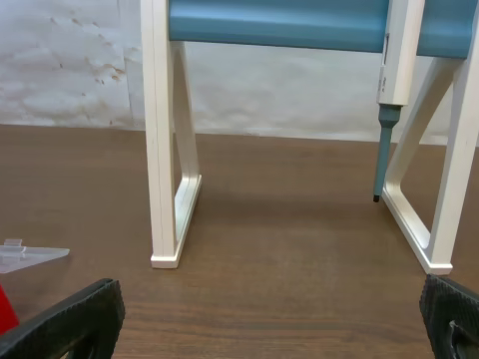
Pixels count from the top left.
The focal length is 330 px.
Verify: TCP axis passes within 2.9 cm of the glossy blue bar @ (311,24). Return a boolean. False
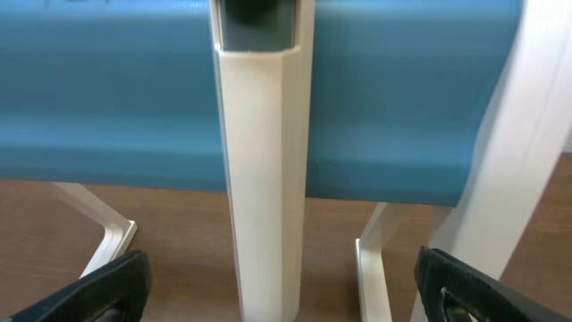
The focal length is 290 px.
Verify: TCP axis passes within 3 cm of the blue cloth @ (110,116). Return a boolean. False
